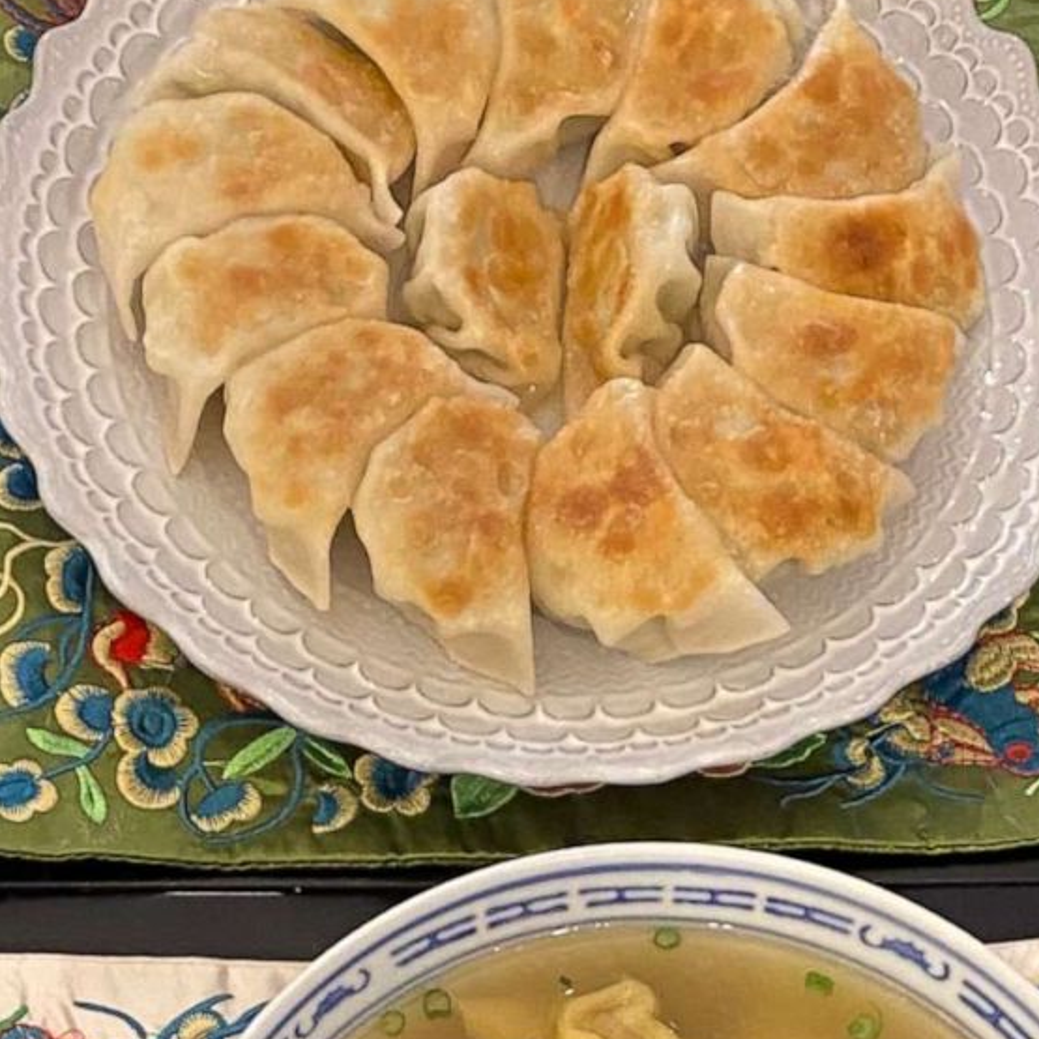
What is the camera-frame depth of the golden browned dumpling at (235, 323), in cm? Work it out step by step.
Edge pixels: (167, 429), (389, 268)
True span across the line of sight ≈ 6.0 cm
Apparent span = √((389 − 167)² + (429 − 268)²) = 274 px
Focal length ≈ 2570 px
Distance from the camera = focal length × true span ÷ apparent span = 2570 × 6.0 ÷ 274 = 56.3 cm
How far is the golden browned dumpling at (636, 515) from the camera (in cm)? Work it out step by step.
Edge pixels: (591, 394), (742, 651)
True span across the line of sight ≈ 6.4 cm
Apparent span = √((742 − 591)² + (651 − 394)²) = 298 px
Distance from the camera = focal length × true span ÷ apparent span = 2570 × 6.4 ÷ 298 = 55.2 cm
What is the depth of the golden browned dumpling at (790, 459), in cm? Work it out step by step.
Edge pixels: (651, 396), (880, 541)
True span across the line of sight ≈ 5.9 cm
Apparent span = √((880 − 651)² + (541 − 396)²) = 271 px
Distance from the camera = focal length × true span ÷ apparent span = 2570 × 5.9 ÷ 271 = 56.0 cm
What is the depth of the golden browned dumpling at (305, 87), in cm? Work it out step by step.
Edge pixels: (165, 56), (413, 164)
True span across the line of sight ≈ 6.3 cm
Apparent span = √((413 − 165)² + (164 − 56)²) = 270 px
Distance from the camera = focal length × true span ÷ apparent span = 2570 × 6.3 ÷ 270 = 60.0 cm
